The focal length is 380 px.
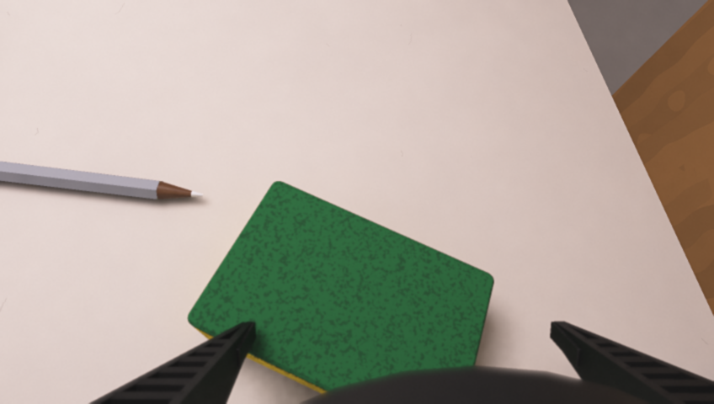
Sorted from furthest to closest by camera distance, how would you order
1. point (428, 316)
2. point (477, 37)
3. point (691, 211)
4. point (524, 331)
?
point (691, 211), point (477, 37), point (524, 331), point (428, 316)

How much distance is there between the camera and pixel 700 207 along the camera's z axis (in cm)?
51.5

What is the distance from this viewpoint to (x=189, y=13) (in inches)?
8.97

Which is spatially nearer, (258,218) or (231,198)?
(258,218)

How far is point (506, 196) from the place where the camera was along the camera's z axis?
19.8 centimetres

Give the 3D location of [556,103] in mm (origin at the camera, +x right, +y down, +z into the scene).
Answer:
(123, -61, 237)

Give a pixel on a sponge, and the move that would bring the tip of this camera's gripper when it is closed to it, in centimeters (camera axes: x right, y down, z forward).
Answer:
[342, 295], offset (-1.9, -0.7, 1.4)

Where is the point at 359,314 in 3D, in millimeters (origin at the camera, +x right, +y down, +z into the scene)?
(1, 38, 129)

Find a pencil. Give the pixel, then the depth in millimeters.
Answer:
(91, 182), 160 millimeters

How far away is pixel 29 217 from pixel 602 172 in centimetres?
27.9

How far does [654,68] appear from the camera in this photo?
59.0 cm

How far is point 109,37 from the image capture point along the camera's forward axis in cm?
21.0

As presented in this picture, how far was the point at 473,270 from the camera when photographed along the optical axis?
0.469 feet

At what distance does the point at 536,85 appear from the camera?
0.796ft

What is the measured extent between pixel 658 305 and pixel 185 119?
24.5 centimetres

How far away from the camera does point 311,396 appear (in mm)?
142

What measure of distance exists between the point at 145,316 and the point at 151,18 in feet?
0.56

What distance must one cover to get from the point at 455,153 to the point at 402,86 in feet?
0.17

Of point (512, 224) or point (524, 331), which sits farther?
point (512, 224)
